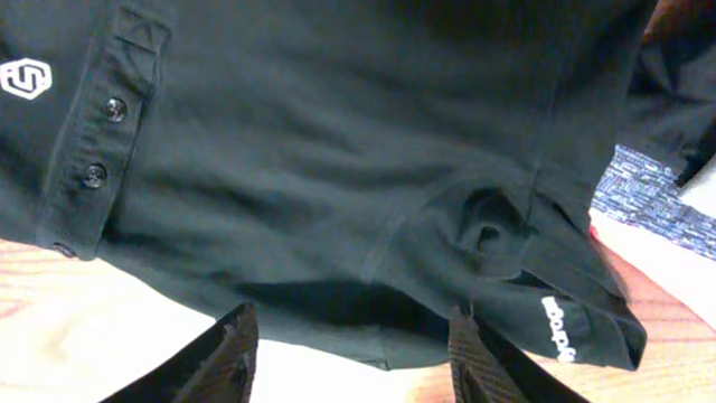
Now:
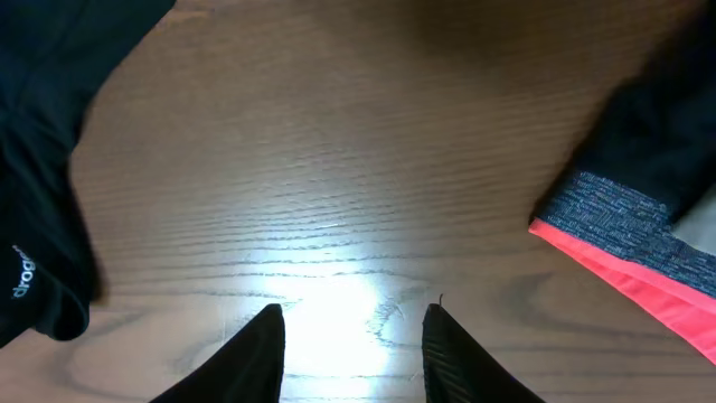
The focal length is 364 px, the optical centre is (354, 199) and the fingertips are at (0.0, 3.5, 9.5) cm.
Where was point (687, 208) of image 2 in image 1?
[693, 173]
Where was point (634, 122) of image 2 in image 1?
[642, 82]
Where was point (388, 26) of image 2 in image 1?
out of view
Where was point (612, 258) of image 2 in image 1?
[615, 223]
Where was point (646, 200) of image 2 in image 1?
[651, 164]
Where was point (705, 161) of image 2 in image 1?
[713, 123]
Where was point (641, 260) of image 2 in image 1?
[644, 225]
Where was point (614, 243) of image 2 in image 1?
[615, 207]
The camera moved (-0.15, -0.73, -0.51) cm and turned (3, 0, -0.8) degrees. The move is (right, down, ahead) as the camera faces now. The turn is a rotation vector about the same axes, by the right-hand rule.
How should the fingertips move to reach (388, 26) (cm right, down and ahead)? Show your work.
Match in image 1: out of view, so can't triangulate
Depth by eye ≈ 20.2 cm
Right of the camera = (x - centre x) · depth / focal length = (388 - 354) · 20.2 / 364 = 1.9 cm
Down from the camera = (y - centre y) · depth / focal length = (26 - 199) · 20.2 / 364 = -9.6 cm
From the fingertips = (right, down, depth) - fingertips = (1.9, -9.6, 20.2) - (0.0, 3.5, 9.5) = (1.9, -13.1, 10.7) cm
If I closed now, would that point be between the fingertips? no
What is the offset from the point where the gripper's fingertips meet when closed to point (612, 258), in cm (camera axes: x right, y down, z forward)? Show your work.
Match in image 1: (615, 223)
Lens distortion: small
With the camera's turn undone = (615, 223) rotated by (-3, 0, 0.8) degrees = (616, 246)
Disparity in y = 246 - 258 = -12 px
Pixels from centre = 246 - 199 = 47 px
Depth = (focal length · move down - pixels from centre · move ahead) / disparity = (364 · (-0.73) - 47 · (-0.51)) / (-12) = (-265.72 - (-23.97)) / (-12) = -241.75 / (-12) = 20.1 cm
Right of the camera ≈ 14.4 cm
Down from the camera ≈ 3.3 cm
From the fingertips = (right, down, depth) - fingertips = (14.4, 3.3, 20.1) - (0.0, 3.5, 9.5) = (14.4, -0.2, 10.6) cm
If I closed now, would that point be between the fingertips? no
